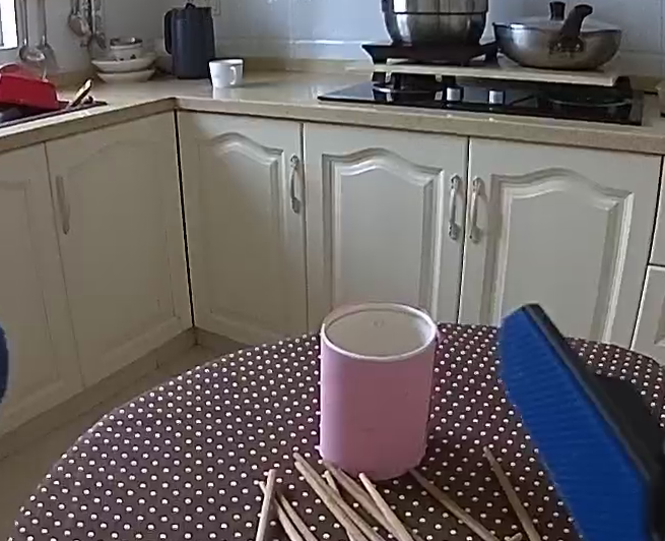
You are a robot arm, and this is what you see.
From the camera, how far is pixel x=269, y=74? Measure in meters. No need to be exact.
Answer:
Roughly 1.9 metres
What's the z-distance of pixel x=464, y=23 from the camera? Measure in meters. No need to be exact.
Answer:
Roughly 1.4 metres
Nearer to camera: pixel x=590, y=337, or pixel x=212, y=86?
Answer:
Pixel x=590, y=337
What's the distance from my viewpoint to pixel x=264, y=121? Measure in meters. No need to be exact.
Answer:
Roughly 1.5 metres
